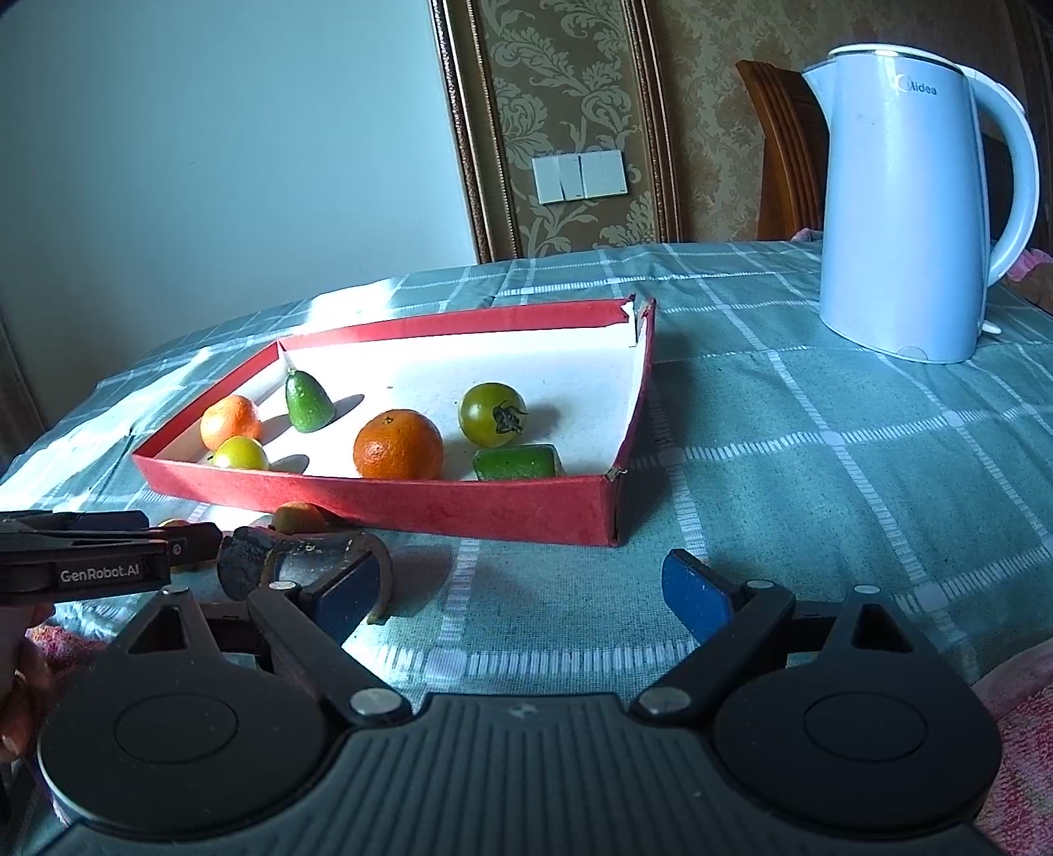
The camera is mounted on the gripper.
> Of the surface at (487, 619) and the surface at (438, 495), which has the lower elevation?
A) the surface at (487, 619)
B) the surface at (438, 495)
A
